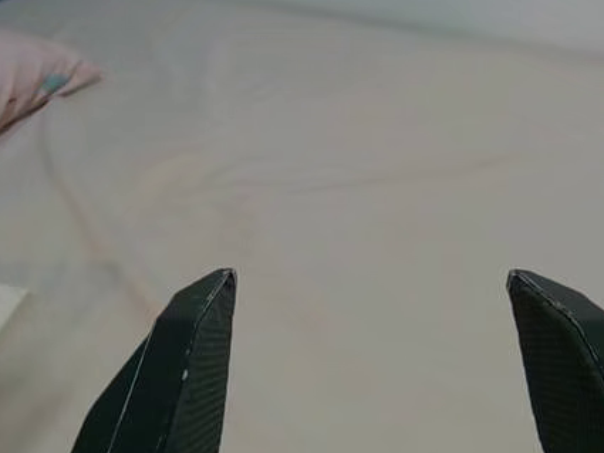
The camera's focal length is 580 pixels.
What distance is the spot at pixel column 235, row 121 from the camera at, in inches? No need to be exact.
Estimated at 30 in.
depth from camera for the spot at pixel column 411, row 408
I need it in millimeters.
449 mm.
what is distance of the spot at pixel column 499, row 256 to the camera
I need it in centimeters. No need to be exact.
Somewhere near 56 cm.
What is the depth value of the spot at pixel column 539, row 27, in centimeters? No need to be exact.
It's about 87 cm away.
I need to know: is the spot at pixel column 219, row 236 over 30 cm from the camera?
Yes
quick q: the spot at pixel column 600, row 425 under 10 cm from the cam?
Yes
